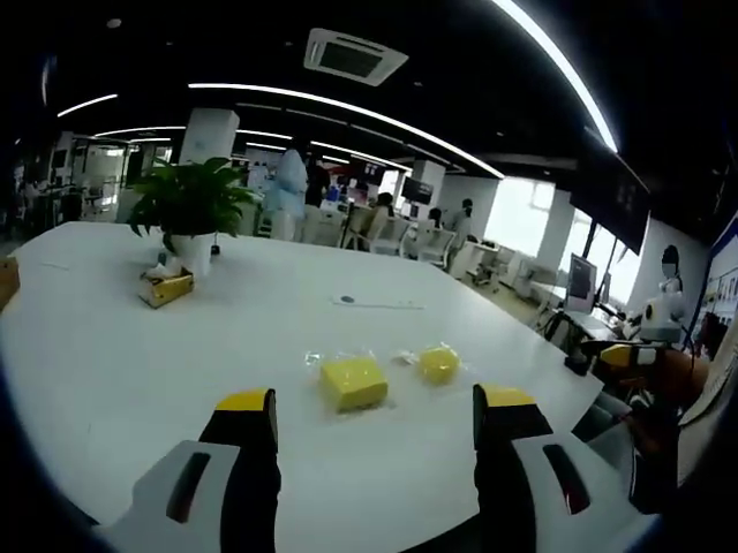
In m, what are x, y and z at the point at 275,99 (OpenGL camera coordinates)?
(-2.050, 3.672, -3.790)

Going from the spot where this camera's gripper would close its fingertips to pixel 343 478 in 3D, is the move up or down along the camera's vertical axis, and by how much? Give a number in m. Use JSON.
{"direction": "down", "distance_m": 0.184}

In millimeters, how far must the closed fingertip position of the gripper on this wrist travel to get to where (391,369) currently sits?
343

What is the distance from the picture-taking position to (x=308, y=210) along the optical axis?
2806mm

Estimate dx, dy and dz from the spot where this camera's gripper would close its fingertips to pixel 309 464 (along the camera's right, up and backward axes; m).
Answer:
(-0.073, -0.171, -0.092)

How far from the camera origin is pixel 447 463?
0.250 m

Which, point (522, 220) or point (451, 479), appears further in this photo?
point (522, 220)

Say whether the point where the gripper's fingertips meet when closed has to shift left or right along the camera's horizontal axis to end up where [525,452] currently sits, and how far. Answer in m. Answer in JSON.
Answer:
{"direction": "right", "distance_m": 0.047}

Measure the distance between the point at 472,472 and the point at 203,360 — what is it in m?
0.441

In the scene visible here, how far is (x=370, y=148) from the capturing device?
639.1 cm

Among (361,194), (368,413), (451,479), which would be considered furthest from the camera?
(361,194)

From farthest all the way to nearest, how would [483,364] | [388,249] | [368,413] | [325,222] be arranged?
[325,222]
[388,249]
[483,364]
[368,413]

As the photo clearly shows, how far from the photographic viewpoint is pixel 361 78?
219.6 centimetres

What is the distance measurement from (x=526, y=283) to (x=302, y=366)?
542.4 cm

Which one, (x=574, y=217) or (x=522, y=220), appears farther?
(x=522, y=220)

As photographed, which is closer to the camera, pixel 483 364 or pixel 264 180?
pixel 483 364

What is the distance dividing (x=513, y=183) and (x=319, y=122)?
512.2cm

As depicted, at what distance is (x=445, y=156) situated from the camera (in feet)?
19.407

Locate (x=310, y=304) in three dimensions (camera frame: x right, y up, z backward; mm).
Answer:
(-159, -72, -603)

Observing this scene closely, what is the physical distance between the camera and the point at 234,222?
1.849 ft

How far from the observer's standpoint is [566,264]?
151.83 inches

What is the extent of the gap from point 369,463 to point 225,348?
0.300 m

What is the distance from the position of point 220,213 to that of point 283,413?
498mm

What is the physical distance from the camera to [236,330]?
416mm

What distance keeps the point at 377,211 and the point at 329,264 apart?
6.490ft

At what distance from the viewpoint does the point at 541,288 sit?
6.588 feet

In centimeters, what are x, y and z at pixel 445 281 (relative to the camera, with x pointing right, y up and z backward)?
(35.2, -2.7, -115.9)
